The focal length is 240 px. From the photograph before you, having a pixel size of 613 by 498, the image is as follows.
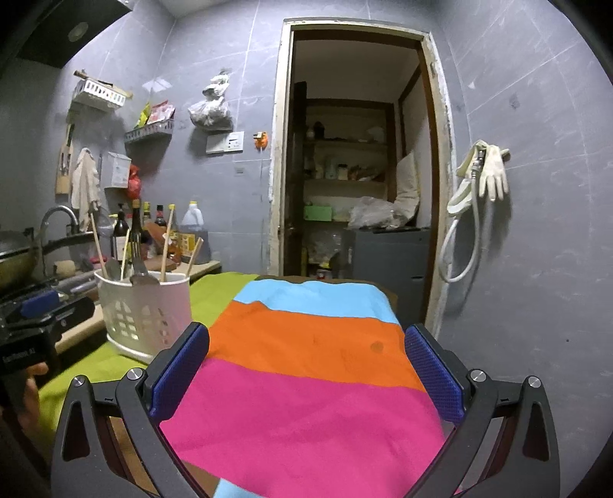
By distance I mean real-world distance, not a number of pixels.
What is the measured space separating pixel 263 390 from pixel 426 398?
0.665 feet

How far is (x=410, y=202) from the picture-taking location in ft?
5.092

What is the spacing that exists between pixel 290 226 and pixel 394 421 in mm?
1522

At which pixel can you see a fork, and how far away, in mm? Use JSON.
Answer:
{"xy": [138, 261], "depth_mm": 235}

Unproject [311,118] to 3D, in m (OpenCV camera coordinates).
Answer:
(0.073, -1.329, 2.014)

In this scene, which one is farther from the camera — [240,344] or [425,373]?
[240,344]

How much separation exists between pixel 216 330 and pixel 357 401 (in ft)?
0.876

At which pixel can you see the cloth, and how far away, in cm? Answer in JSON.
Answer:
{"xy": [307, 383], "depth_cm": 26.7}

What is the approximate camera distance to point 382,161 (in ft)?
6.639

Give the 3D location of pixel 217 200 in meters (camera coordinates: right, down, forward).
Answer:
(-0.362, -0.231, 0.914)

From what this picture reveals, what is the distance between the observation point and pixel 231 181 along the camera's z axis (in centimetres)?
89.7

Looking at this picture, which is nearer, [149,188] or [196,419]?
[196,419]

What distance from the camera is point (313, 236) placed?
7.092 ft

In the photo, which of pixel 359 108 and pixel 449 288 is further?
pixel 359 108

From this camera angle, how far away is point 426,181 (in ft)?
4.453

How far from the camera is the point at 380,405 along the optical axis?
8.71 inches

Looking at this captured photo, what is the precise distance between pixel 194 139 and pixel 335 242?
152.5 centimetres

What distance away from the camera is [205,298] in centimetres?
49.8

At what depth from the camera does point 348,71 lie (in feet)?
5.326
